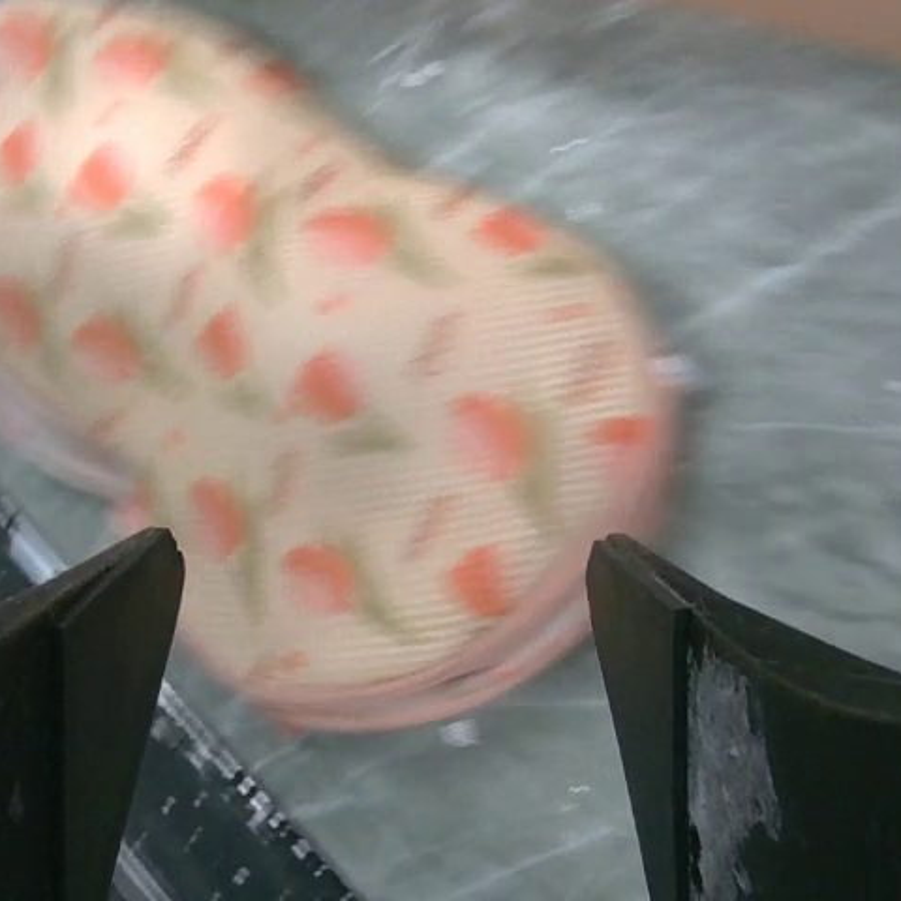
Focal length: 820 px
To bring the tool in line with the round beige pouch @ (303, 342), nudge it left.
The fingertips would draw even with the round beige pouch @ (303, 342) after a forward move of 4 in.
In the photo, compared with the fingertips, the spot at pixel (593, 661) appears lower.
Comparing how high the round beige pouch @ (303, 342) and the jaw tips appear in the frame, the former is higher.
